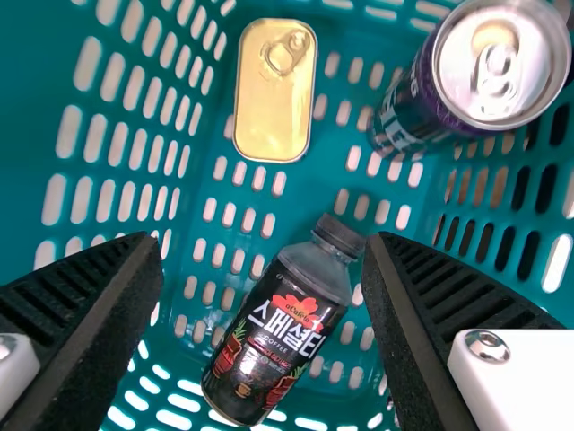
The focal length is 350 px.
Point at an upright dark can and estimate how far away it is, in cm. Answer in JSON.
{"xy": [498, 62], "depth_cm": 14.3}
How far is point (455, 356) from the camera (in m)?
0.07
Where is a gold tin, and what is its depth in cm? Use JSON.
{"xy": [275, 89], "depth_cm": 24.8}
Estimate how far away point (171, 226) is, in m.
0.28
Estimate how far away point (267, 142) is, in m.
0.25
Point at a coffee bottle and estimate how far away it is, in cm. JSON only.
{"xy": [279, 328], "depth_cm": 23.9}
